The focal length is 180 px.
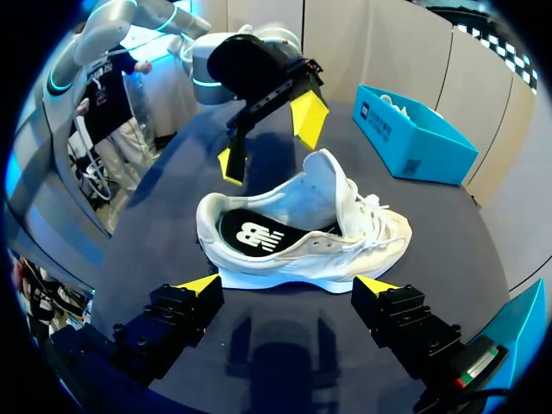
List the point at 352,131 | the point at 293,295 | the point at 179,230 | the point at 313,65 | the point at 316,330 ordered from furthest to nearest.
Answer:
1. the point at 352,131
2. the point at 179,230
3. the point at 293,295
4. the point at 316,330
5. the point at 313,65

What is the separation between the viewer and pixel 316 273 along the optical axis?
19.1cm

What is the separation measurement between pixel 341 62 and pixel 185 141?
150.7cm

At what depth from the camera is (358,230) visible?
169 millimetres

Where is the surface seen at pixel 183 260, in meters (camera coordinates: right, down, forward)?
(-0.163, 0.074, 0.242)

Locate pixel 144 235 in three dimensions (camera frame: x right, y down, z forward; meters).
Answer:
(-0.272, 0.045, 0.263)

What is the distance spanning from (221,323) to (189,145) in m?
0.48

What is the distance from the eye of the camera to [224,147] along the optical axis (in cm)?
43.9

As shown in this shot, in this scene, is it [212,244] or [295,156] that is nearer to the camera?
[212,244]

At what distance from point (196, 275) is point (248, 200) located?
0.457 ft

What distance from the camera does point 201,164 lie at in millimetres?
393

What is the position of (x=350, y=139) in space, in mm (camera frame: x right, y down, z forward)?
(183, -214, 481)

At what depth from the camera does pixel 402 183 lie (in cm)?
36.7

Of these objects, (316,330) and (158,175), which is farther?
(158,175)

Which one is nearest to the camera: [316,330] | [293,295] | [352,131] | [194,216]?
[316,330]

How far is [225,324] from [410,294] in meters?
0.21

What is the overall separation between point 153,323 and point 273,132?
520 mm

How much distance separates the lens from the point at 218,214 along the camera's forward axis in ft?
0.59

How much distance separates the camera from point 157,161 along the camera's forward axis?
41.2 cm

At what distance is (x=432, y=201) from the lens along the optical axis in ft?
1.10

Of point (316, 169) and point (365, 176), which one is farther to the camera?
point (365, 176)

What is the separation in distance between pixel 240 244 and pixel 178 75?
2.21m

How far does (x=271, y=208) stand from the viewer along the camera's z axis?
0.707ft
